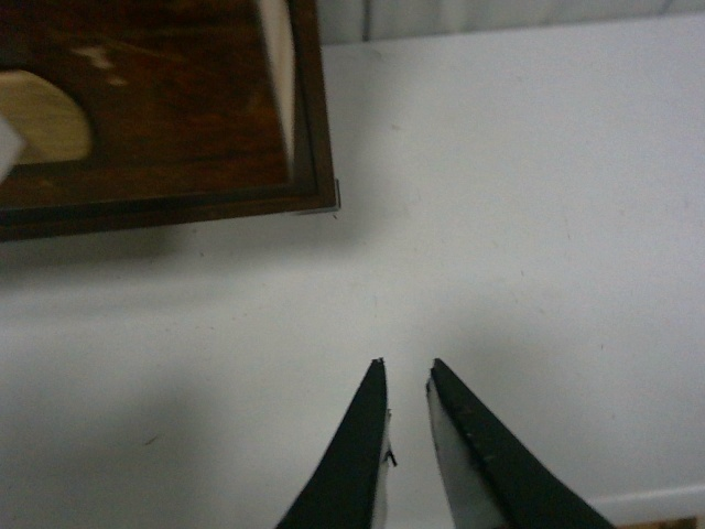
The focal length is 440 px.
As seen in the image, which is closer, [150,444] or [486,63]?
[150,444]

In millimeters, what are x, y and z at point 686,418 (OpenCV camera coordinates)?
(158, 70, 206)

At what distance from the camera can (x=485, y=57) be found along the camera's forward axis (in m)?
0.439

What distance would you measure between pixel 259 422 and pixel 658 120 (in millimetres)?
386

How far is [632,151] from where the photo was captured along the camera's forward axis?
335 mm

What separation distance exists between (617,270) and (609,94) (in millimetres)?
213

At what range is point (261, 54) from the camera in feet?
0.392

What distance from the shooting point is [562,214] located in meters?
0.294

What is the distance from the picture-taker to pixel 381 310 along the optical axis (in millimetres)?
252

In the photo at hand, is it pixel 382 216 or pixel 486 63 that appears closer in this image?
pixel 382 216

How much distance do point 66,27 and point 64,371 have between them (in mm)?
195

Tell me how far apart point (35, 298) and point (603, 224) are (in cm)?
36.6

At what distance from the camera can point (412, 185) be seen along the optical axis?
0.320 meters

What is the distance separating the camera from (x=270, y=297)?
26.2 centimetres

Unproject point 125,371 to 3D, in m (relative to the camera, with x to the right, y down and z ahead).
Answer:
(-0.123, 0.055, 0.236)

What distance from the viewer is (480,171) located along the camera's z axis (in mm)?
327

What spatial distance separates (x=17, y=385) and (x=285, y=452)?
15.5cm

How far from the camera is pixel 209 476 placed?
0.199 metres

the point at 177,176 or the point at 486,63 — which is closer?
the point at 177,176

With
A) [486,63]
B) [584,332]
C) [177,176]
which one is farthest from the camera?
[486,63]

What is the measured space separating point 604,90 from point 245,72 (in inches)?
15.24

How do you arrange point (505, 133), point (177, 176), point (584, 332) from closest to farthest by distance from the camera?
point (177, 176) < point (584, 332) < point (505, 133)

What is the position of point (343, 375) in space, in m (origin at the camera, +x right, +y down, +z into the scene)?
(-0.005, 0.055, 0.227)
